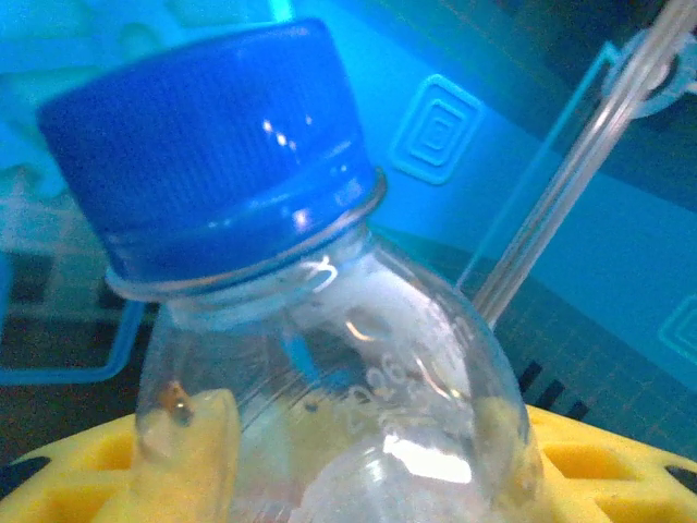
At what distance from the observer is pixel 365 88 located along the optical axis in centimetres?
44.0

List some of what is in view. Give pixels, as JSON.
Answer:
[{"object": "blue cap", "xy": [218, 153]}]

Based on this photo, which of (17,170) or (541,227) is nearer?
(17,170)

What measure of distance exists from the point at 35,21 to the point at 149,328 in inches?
11.61

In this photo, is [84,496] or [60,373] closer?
[84,496]

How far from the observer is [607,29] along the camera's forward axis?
1.837ft

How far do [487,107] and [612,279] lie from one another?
0.31 m

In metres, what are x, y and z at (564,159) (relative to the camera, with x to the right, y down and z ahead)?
(0.335, -0.157, 0.653)

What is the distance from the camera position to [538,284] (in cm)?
68.9

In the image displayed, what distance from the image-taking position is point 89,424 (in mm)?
488

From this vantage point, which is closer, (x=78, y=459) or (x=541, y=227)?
(x=78, y=459)

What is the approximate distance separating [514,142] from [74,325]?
0.58 metres

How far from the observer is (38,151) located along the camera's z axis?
1.089 ft

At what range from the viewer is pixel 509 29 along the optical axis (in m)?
0.49

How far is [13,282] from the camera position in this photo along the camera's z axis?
37.1cm

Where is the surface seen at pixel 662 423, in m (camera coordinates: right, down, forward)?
(0.402, 0.207, 0.536)

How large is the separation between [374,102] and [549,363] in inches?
18.93

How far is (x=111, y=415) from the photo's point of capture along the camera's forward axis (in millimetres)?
496
